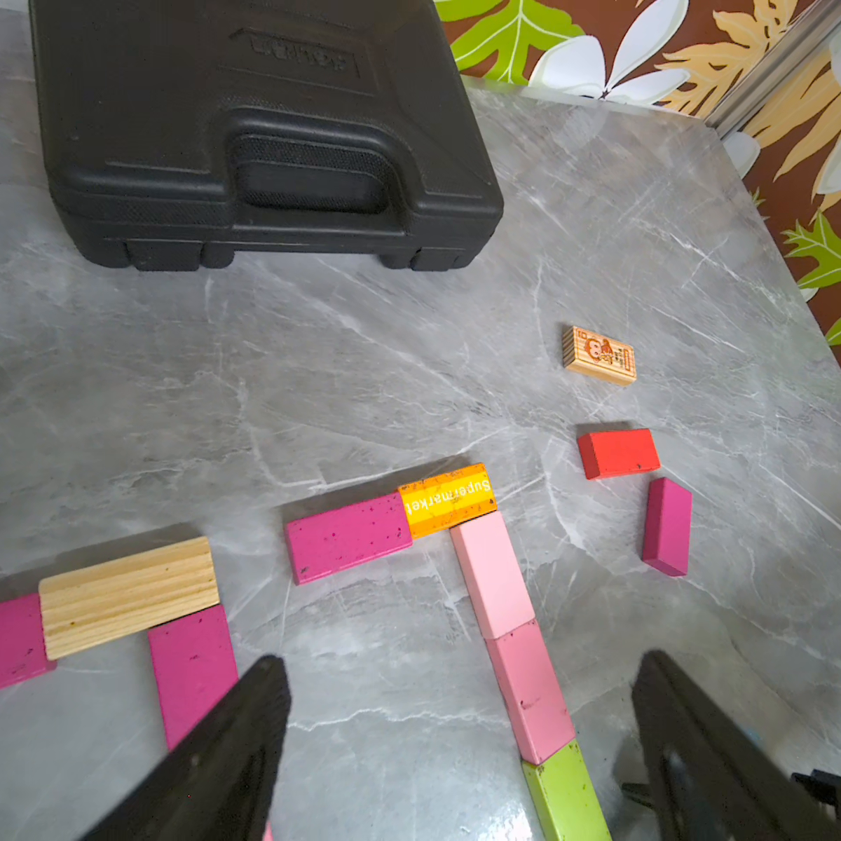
Compute the distance from the fingertips to the loose magenta block at (668, 526). Use centimeters.
Answer: 28.3 centimetres
The red block at (619, 453), left or right of the fingertips, and how much? Use centimeters.
Answer: right by 11.4 centimetres
How far are the pincers' tips from the plain pine block at (128, 596)? Use centimeters.
Answer: 16.9 centimetres
Is the magenta rectangular block at (349, 539) less than 11 centimetres from where the fingers end? (Y/N)
Answer: N
Report fingertip-to-small printed wooden block at (599, 354) range. Use centimeters.
Answer: 30.4 centimetres
Does the black plastic case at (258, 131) lie closer than 10 centimetres to the tips of the claw? (Y/N)
Answer: N
